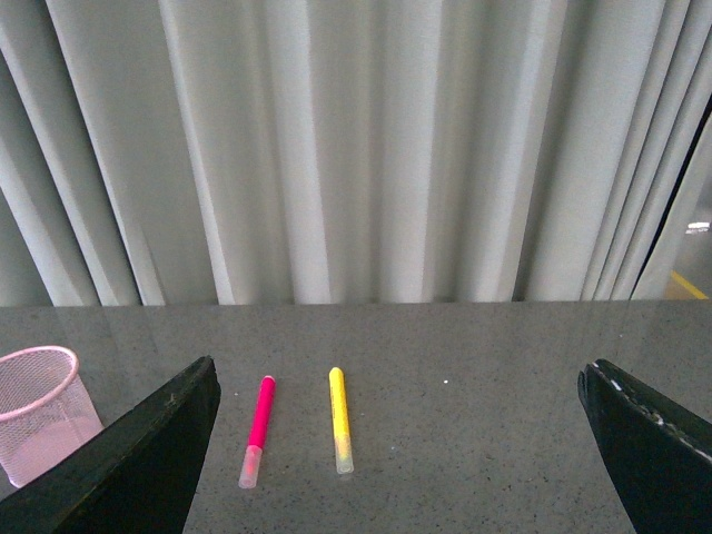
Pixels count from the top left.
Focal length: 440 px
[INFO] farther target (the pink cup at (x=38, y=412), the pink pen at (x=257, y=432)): pink pen
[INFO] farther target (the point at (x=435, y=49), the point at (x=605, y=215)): point at (x=605, y=215)
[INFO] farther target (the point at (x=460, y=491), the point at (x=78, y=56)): point at (x=78, y=56)
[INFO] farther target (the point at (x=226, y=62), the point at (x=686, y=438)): point at (x=226, y=62)
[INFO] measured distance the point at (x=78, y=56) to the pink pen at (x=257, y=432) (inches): 18
